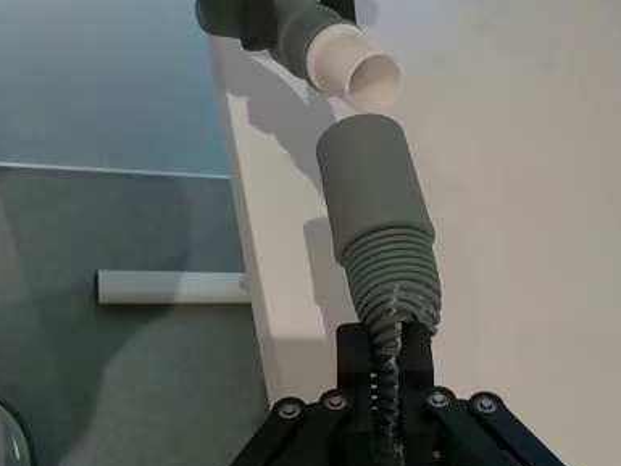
the pipe at pixel x=395, y=289 range from camera (cm): 16.9
true distance the plain grey cuff at pixel x=371, y=184 to the surface at x=549, y=365 (cm): 18.9
camera depth of the plain grey cuff at pixel x=371, y=184 (cm): 18.5
larger camera distance the surface at x=55, y=394 or the surface at x=549, y=365: surface at x=55, y=394
camera depth of the surface at x=292, y=155 (cm): 34.4
the surface at x=425, y=128 depth estimate (cm): 41.8
range to the surface at x=200, y=463 (cm): 114.6
3D dist the surface at x=100, y=97 to the surface at x=55, y=394 (cm): 57.7
